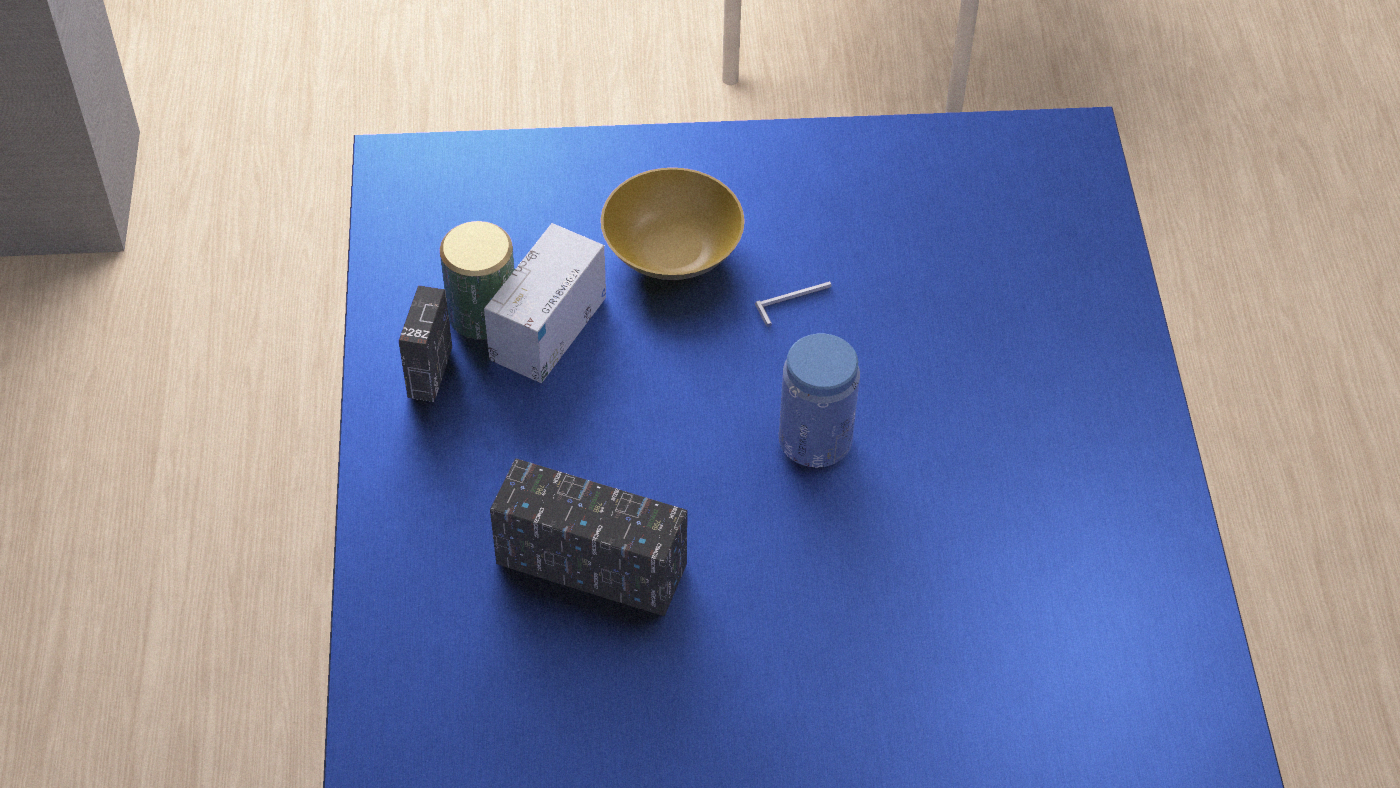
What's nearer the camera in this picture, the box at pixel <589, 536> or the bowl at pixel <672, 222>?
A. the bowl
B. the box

B. the box

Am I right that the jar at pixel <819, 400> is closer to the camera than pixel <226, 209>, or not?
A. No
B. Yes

B. Yes

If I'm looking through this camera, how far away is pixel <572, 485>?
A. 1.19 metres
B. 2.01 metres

B. 2.01 metres

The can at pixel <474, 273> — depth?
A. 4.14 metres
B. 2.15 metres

B. 2.15 metres

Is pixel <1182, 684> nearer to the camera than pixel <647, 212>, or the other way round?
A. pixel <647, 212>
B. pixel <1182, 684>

B. pixel <1182, 684>

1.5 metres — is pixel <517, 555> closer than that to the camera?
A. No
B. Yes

A. No

